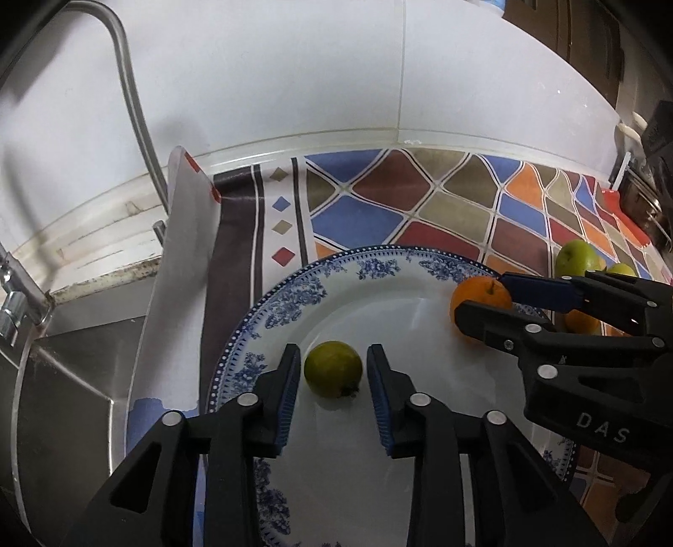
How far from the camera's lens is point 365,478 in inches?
3.76

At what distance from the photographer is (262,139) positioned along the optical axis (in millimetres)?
221

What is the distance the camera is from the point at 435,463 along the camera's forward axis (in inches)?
1.95

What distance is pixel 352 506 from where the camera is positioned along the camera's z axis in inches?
3.36

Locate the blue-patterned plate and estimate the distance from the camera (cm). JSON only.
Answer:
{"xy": [294, 294], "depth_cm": 15.7}

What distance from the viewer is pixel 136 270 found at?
20.9cm

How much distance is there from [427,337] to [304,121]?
22.2 centimetres

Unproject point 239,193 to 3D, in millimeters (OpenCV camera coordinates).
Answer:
(-92, -90, 229)

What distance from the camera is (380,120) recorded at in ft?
0.754

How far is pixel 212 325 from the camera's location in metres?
0.156

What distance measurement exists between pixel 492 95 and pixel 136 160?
1.374ft

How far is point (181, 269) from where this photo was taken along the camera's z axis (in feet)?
0.481

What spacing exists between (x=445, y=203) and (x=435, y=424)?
0.786ft

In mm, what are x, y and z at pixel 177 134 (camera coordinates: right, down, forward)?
(-153, -148, 187)

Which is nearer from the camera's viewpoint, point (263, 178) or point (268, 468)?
point (268, 468)

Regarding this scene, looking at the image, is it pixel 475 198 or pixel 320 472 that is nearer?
pixel 320 472

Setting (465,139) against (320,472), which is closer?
(320,472)

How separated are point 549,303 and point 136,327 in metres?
0.306
